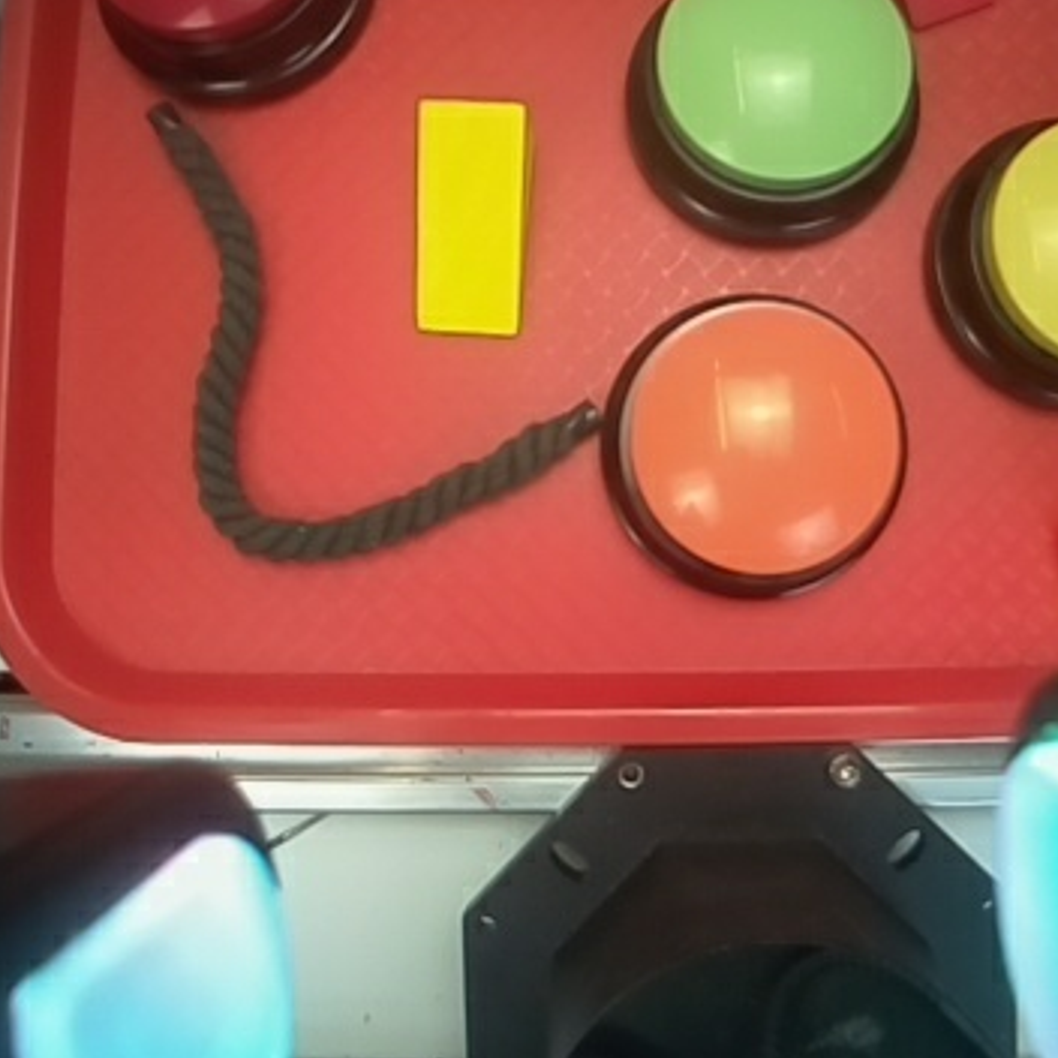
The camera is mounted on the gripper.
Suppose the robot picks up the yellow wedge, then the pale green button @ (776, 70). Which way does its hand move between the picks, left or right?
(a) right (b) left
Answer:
a
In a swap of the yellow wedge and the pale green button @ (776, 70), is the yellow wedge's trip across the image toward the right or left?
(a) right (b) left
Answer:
a
